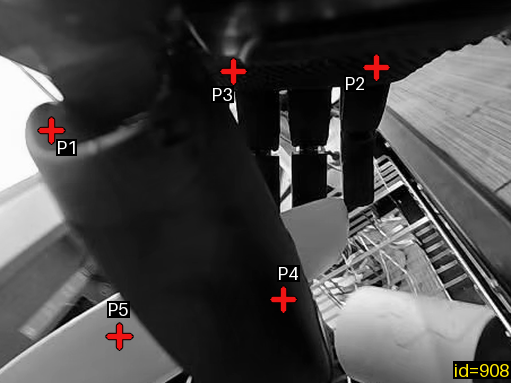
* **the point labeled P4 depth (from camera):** 0.062 m
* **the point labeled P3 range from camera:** 0.070 m
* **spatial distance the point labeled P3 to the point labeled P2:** 0.029 m
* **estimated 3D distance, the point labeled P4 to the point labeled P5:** 0.068 m
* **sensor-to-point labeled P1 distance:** 0.050 m
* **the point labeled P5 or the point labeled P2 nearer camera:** the point labeled P2
